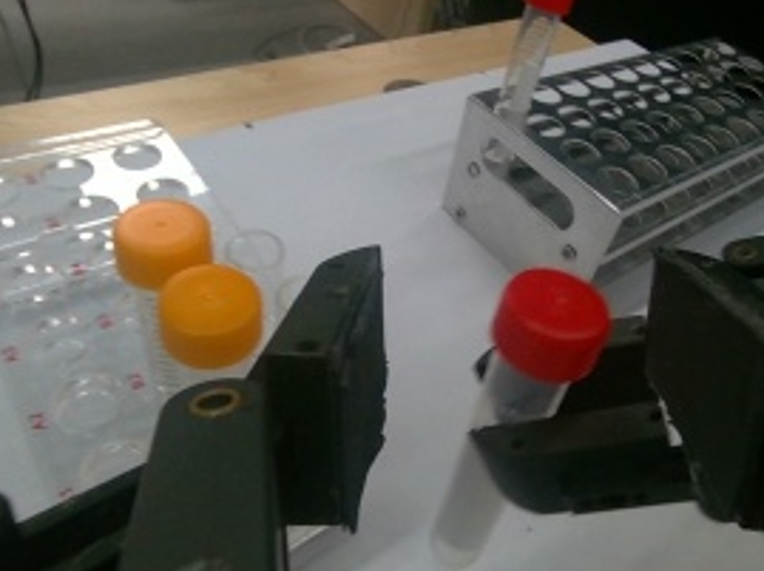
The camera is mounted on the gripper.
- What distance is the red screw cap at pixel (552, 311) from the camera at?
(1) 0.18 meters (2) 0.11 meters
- (2)
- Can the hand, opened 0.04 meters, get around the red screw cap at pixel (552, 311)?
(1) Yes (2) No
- (1)
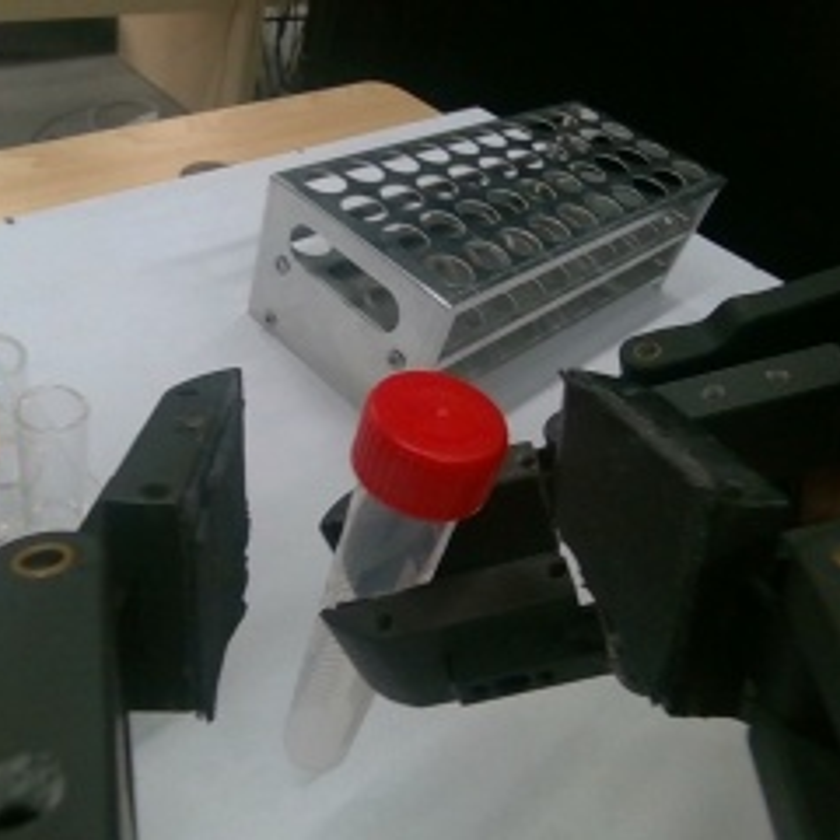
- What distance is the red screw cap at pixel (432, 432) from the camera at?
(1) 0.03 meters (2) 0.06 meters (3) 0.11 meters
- (3)
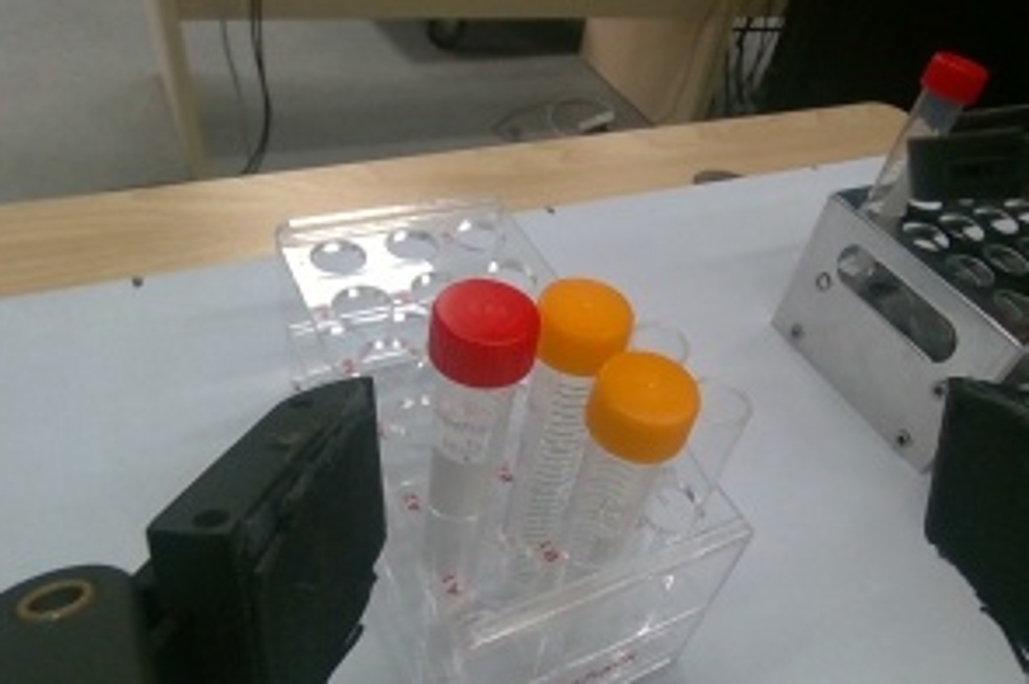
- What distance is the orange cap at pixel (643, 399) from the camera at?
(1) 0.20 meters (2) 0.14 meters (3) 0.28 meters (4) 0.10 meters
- (2)
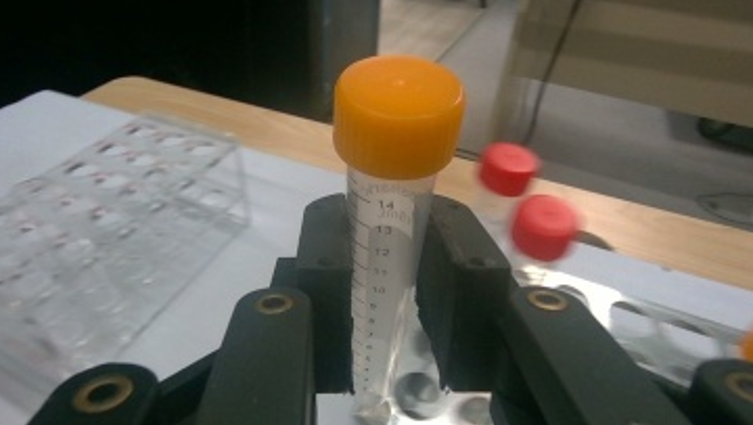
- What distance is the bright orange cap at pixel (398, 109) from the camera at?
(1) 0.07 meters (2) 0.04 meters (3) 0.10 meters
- (1)
